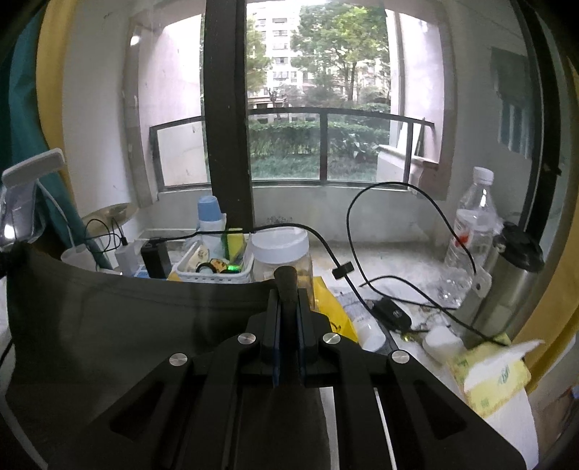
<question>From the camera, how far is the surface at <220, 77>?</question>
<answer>0.267 metres</answer>
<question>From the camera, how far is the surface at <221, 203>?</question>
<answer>0.372 metres</answer>
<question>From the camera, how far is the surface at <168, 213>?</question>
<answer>0.457 metres</answer>
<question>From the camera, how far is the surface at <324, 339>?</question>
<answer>0.076 metres</answer>
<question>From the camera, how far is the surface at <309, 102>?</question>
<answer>0.326 metres</answer>
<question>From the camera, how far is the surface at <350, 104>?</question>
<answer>0.328 metres</answer>
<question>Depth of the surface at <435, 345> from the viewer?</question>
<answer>0.213 metres</answer>
